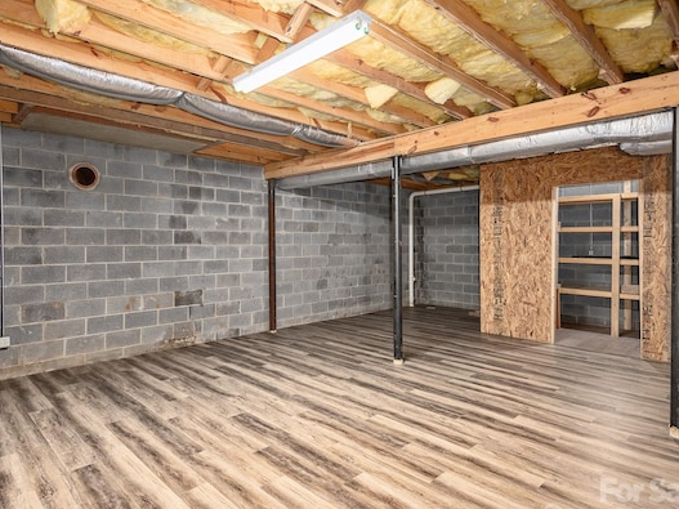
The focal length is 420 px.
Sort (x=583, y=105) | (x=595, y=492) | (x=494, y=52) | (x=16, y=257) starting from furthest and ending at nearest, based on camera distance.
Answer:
(x=16, y=257)
(x=583, y=105)
(x=494, y=52)
(x=595, y=492)

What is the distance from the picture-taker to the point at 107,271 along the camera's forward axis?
4166 millimetres

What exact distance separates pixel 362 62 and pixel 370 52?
0.10 metres

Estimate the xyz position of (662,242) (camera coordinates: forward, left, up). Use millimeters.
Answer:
(4170, -3104, 117)

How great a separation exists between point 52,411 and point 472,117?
3.97 m

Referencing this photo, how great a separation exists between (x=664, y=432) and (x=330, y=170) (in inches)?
148

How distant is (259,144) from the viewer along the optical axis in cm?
423

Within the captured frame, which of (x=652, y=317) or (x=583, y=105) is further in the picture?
(x=652, y=317)

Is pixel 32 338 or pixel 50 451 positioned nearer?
pixel 50 451

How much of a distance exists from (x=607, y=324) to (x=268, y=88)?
5.76 m

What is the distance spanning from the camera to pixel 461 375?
371 centimetres

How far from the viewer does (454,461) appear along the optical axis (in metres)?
2.27

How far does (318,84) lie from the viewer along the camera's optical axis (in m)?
2.81

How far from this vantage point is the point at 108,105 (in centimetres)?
303

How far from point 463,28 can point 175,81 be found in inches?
73.7

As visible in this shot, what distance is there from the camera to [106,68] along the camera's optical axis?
8.11 ft

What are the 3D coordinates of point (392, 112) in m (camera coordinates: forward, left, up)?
(3.41, -0.43, 1.16)

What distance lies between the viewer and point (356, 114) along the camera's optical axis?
3607mm

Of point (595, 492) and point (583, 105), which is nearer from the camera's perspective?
point (595, 492)

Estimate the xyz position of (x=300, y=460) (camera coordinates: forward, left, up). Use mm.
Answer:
(2280, 213, -1112)

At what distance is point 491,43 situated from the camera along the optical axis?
87.2 inches

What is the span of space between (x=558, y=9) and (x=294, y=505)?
253 centimetres

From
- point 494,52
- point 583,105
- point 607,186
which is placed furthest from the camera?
point 607,186
